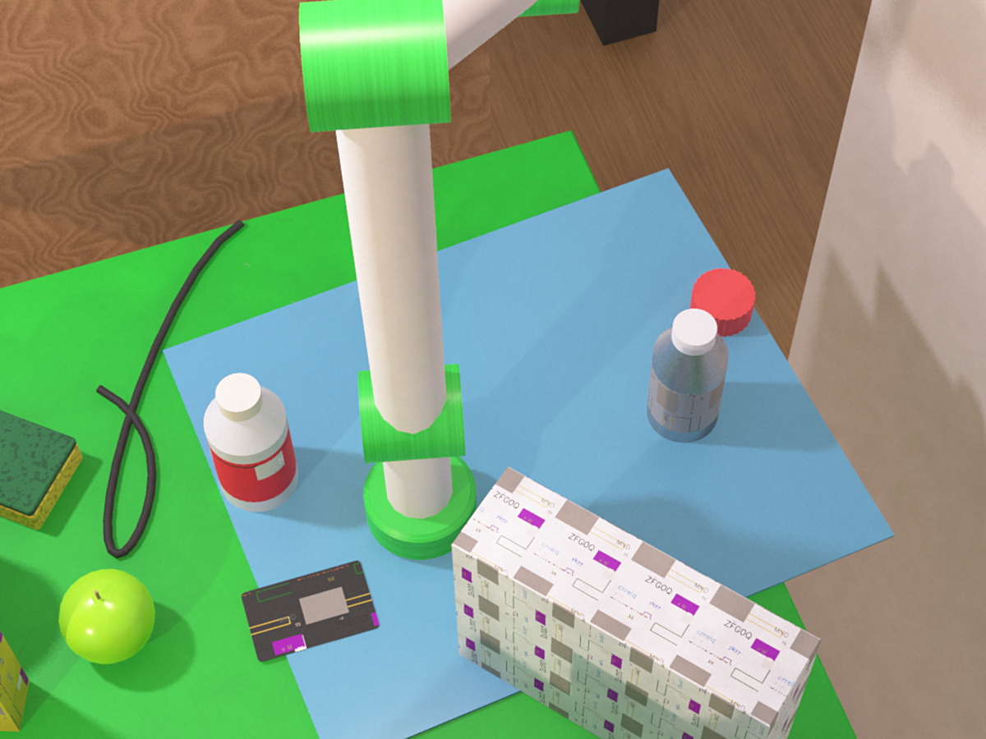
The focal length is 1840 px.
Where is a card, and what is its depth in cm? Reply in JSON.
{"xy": [309, 611], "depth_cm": 127.2}
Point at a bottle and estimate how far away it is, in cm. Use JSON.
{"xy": [687, 378], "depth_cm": 127.0}
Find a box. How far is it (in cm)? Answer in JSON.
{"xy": [618, 626], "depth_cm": 108.1}
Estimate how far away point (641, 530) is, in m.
1.30
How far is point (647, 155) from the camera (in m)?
2.66
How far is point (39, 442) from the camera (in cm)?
131.7
